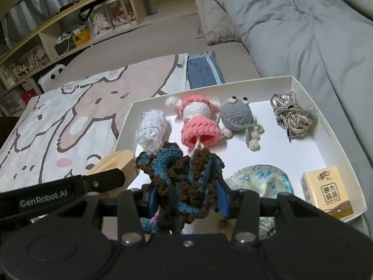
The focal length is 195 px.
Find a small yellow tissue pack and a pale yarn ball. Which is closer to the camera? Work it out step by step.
Small yellow tissue pack: pixel (328, 192), depth ≈ 18.2 cm
Pale yarn ball: pixel (151, 130), depth ≈ 31.4 cm
Compare the depths: 18.2 < 31.4
Closer to the camera: small yellow tissue pack
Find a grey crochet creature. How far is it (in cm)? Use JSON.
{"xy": [236, 115], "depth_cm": 28.7}
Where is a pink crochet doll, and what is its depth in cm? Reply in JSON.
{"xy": [199, 122], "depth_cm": 28.8}
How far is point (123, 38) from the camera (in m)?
0.906
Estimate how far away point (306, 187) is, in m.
0.202
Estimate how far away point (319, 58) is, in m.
0.276
